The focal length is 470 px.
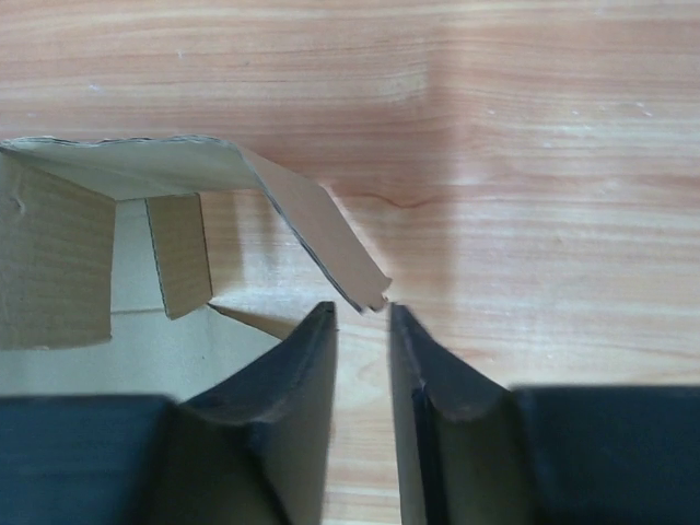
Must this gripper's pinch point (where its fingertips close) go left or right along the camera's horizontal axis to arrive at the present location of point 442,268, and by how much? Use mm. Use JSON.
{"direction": "right", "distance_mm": 39}

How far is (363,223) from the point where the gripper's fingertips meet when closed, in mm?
54

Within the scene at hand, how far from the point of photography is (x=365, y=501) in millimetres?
213

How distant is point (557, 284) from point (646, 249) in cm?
3.5

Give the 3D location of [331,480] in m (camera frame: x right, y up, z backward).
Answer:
(-0.008, -0.099, -0.214)

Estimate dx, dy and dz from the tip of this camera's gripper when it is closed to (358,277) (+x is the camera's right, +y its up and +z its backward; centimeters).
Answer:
(0.4, 1.2, -0.1)

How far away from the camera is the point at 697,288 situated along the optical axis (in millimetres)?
174

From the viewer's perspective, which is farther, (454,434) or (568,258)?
(568,258)

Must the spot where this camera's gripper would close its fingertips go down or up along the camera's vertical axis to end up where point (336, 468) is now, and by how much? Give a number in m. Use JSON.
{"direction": "down", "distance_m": 0.076}

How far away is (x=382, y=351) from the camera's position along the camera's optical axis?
0.654ft

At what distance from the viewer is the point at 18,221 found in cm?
11.4

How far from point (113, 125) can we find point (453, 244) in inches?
6.00

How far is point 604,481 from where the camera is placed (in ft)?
0.097

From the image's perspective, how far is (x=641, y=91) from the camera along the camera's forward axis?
0.545ft

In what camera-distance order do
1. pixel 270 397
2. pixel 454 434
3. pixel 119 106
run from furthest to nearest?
pixel 119 106, pixel 270 397, pixel 454 434

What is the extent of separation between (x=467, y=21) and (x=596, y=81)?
0.052 metres

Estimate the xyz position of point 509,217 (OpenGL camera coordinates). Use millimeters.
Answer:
(62, 18, -181)

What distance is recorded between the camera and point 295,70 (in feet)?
0.609

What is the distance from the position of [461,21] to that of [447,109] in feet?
0.106

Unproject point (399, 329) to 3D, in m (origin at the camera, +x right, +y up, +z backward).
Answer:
(0.012, -0.016, -0.115)

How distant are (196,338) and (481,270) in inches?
5.05

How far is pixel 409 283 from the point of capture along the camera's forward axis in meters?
0.192

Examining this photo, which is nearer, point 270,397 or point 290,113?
point 270,397

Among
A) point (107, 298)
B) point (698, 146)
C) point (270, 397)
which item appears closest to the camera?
point (270, 397)

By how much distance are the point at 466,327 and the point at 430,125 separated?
0.270 ft

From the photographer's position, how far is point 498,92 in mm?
174
